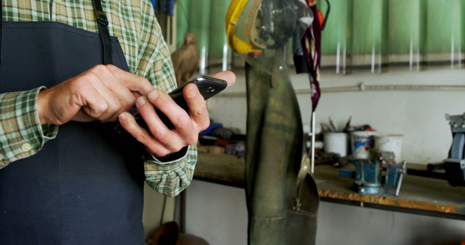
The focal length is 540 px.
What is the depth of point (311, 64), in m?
2.132
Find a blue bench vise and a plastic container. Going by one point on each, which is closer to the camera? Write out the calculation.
Blue bench vise: pixel (376, 174), depth ≈ 201.3 cm
Plastic container: pixel (390, 145), depth ≈ 250.8 cm
Compare the depths: 201.3 < 250.8
Closer: blue bench vise
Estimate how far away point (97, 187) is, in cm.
137.2
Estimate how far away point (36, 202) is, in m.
1.303
